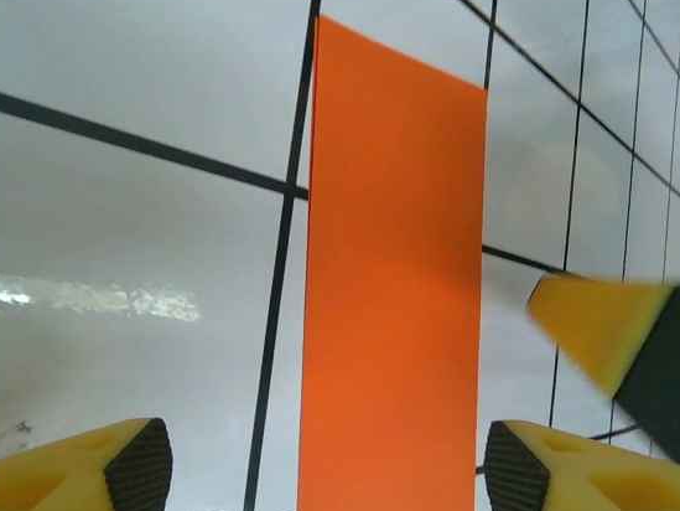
Question: From this vantage point, how far off is point 569,398? [inches]
Answer: Approx. 11.5 in.

Question: what is distance of point 430,63 to the camera
[inches]
Answer: Approx. 7.6 in.

Question: What's the range from the camera to point 557,77? [inches]
Answer: Approx. 10.7 in.

Question: Tell me how far into the scene point 183,99 sits, measured from the camera. [inches]
Answer: Approx. 4.8 in.

